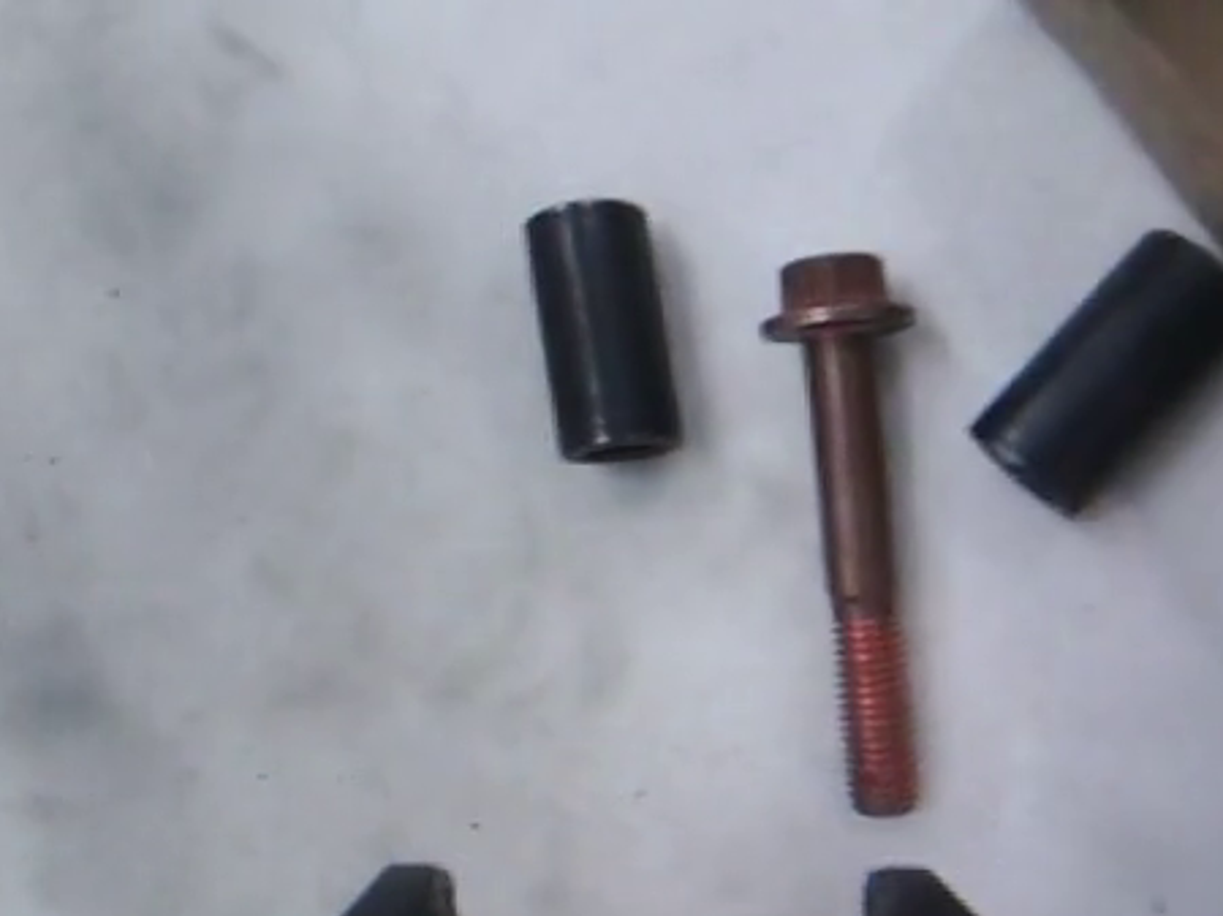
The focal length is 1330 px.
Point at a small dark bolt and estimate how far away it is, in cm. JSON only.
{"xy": [841, 311], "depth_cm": 17.3}
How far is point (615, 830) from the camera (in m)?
0.198
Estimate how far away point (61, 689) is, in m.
0.226
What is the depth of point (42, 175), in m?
0.228
